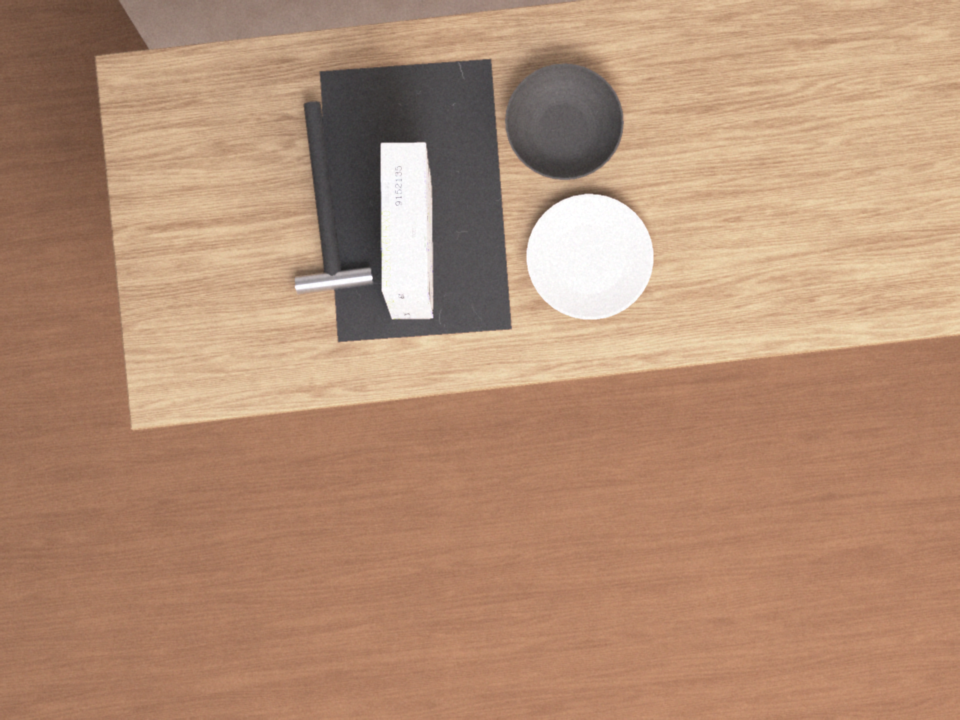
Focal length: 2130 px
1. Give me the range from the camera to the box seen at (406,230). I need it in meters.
I'd estimate 2.80 m.
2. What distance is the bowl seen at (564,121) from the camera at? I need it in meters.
Somewhere near 3.11 m.
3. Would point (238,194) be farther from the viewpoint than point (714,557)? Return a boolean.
False
